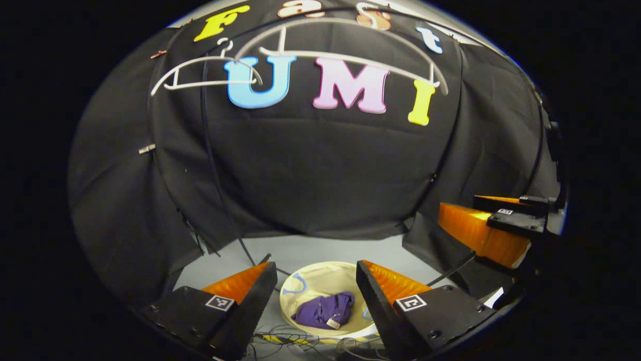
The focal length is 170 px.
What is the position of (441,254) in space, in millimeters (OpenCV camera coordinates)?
(990, 661, 972)

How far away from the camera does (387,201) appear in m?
1.072

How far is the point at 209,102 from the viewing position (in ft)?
1.879

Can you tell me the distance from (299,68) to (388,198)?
1007 mm

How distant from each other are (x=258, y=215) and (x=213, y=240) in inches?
17.79

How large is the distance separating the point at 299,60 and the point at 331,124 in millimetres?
377

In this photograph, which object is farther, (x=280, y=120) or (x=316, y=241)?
(x=316, y=241)

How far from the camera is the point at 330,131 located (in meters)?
0.750

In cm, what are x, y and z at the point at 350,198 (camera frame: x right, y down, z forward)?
(18.5, 12.5, 99.8)

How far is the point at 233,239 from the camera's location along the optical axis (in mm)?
1057

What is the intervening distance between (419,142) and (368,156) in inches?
13.10

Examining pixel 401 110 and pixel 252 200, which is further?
pixel 252 200

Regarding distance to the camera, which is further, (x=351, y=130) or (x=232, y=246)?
(x=232, y=246)

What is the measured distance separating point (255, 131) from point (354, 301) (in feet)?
3.051

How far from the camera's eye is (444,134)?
0.798m

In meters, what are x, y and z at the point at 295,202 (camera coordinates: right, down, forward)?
(-0.146, 0.141, 0.956)

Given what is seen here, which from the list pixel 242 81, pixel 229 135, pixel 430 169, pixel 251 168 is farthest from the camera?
pixel 430 169

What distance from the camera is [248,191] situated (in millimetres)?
881

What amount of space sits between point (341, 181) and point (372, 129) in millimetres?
355

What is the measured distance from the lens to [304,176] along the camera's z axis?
869 millimetres

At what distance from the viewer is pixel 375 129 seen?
76.6 centimetres

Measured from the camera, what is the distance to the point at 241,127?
2.250 ft

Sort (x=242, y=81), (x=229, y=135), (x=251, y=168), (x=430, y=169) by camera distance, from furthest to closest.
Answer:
(x=430, y=169), (x=251, y=168), (x=229, y=135), (x=242, y=81)
